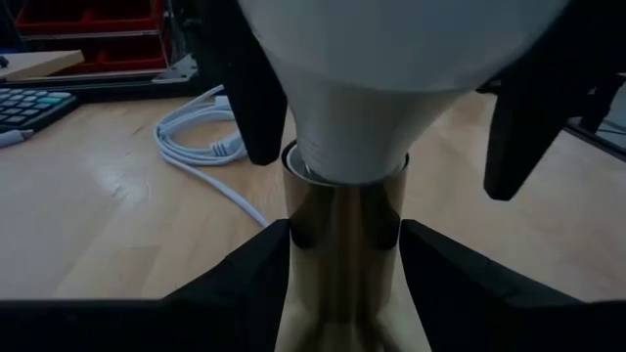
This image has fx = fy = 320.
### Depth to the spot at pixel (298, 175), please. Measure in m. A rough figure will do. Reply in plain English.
Estimated at 0.08 m.

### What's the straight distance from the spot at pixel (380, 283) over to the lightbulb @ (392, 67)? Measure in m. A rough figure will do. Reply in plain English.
~0.07 m

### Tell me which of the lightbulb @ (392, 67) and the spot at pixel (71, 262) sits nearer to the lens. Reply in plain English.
The lightbulb @ (392, 67), it seems.

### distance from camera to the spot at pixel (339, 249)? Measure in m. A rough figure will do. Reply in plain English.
Maybe 0.09 m.

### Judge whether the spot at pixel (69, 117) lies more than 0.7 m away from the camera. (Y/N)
N

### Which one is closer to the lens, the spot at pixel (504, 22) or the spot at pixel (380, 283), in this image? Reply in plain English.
Looks like the spot at pixel (504, 22).

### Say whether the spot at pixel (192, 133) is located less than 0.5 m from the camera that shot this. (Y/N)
Y

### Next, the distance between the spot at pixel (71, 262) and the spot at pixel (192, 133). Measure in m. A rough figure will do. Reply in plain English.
Just about 0.17 m.

